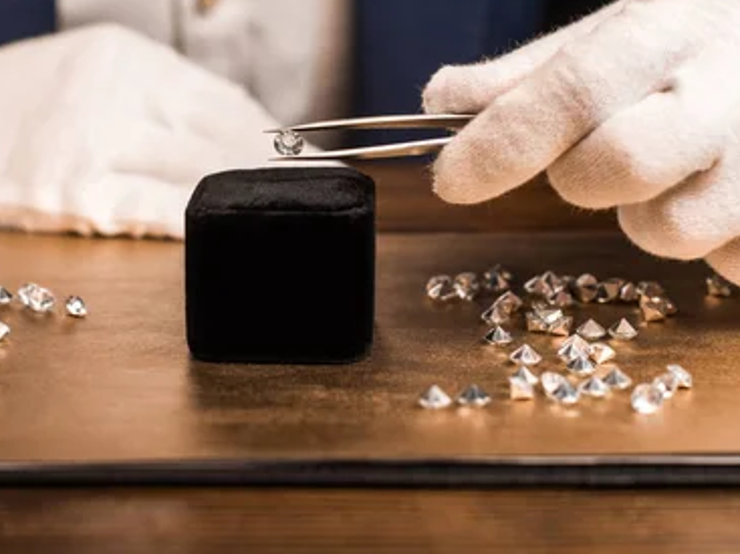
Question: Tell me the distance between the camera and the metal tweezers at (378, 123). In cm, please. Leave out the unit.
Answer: 58.5

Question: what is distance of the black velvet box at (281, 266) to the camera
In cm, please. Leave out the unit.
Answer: 54.7

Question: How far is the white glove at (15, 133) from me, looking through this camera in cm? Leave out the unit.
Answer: 71.9

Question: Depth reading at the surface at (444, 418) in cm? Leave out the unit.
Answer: 52.1

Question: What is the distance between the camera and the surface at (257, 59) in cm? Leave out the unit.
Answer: 89.7

